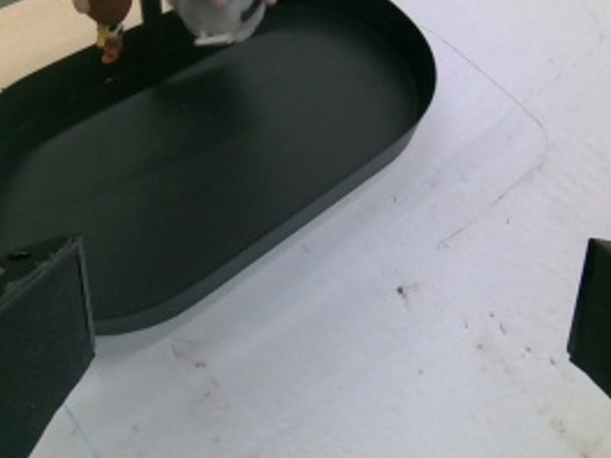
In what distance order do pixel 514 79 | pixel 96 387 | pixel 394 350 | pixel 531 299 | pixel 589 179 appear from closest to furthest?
pixel 96 387
pixel 394 350
pixel 531 299
pixel 589 179
pixel 514 79

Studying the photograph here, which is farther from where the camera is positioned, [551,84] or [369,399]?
[551,84]

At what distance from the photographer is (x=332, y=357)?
25.7 cm

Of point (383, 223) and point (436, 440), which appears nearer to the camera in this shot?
point (436, 440)

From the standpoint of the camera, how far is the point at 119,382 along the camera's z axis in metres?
0.23

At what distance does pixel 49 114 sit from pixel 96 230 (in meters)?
0.08

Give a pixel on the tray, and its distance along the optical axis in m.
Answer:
[172, 183], 0.283 m

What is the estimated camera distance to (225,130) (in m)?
0.30

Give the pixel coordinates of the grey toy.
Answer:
(218,5)

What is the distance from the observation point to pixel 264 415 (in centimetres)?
24.0

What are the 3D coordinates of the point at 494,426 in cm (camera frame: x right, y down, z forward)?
(9.4, 9.9, 25.5)

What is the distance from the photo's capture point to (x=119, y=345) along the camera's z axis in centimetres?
24.2

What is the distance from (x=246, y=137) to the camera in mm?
305

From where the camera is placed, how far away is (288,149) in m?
0.31

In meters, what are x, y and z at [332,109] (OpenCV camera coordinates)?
(0.017, -0.077, 0.324)

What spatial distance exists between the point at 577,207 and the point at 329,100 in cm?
17.0

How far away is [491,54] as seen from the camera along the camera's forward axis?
37.3 cm

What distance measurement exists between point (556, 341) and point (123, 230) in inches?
9.60

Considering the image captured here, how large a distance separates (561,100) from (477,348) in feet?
0.66
